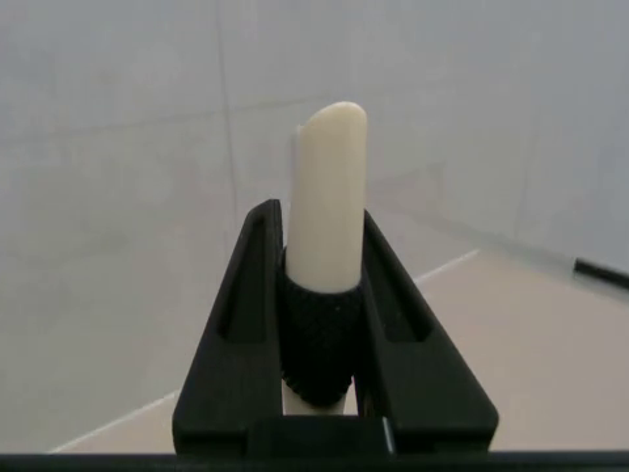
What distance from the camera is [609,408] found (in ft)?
2.066

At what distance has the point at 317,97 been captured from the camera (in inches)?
21.69

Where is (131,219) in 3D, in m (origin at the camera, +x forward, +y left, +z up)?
(0.465, 0.205, 0.018)

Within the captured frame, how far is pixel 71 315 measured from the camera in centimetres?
46.8

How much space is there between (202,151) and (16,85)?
0.621ft

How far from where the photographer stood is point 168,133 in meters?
0.453

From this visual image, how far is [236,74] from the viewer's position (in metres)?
0.474

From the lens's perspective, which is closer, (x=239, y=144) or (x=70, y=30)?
(x=70, y=30)

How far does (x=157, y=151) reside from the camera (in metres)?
0.454

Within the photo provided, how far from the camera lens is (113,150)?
425mm

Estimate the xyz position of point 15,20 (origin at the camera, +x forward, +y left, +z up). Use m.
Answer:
(0.343, 0.254, 0.183)

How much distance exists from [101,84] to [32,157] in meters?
0.096

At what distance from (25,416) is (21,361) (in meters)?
0.089

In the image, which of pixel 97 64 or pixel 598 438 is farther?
pixel 598 438

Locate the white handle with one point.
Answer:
[326,171]

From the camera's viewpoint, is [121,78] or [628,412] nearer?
[121,78]

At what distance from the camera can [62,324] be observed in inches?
18.37

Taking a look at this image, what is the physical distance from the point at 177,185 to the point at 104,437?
36.4 centimetres
